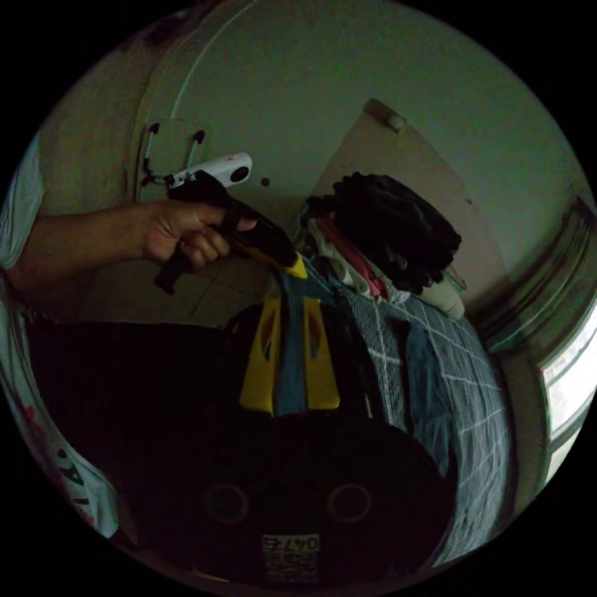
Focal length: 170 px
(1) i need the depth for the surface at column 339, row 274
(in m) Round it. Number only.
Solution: 0.83
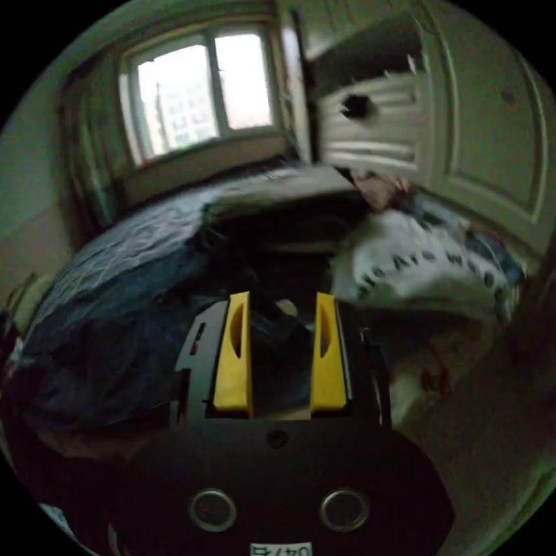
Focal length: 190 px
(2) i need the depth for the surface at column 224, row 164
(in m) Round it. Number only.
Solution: 2.78
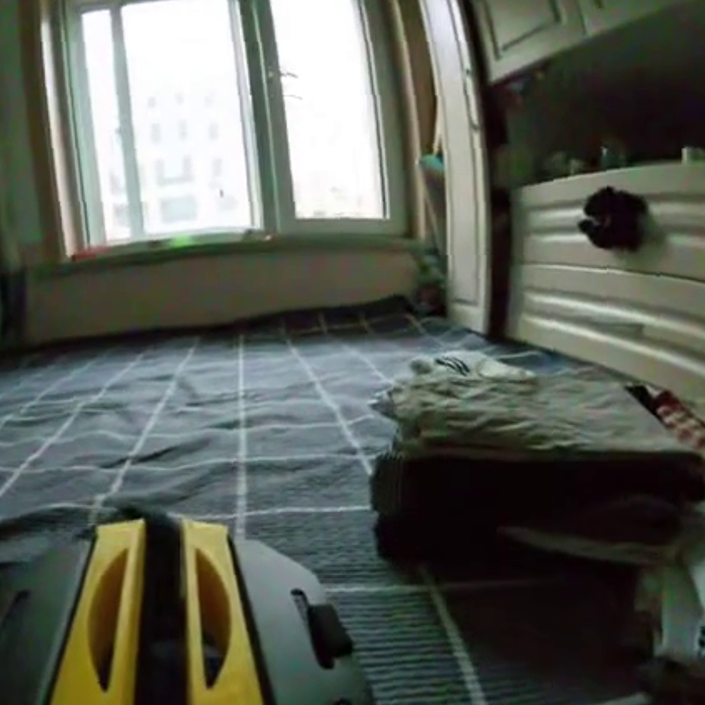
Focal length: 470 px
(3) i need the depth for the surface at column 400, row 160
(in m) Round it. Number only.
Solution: 3.75
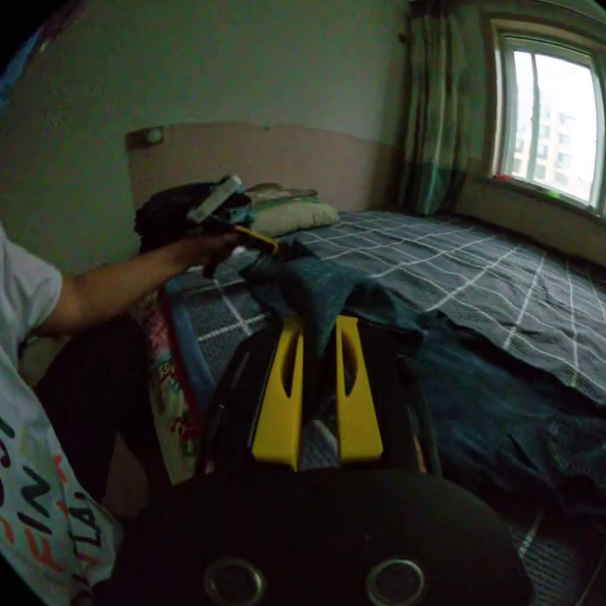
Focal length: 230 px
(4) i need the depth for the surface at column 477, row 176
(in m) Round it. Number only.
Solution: 2.11
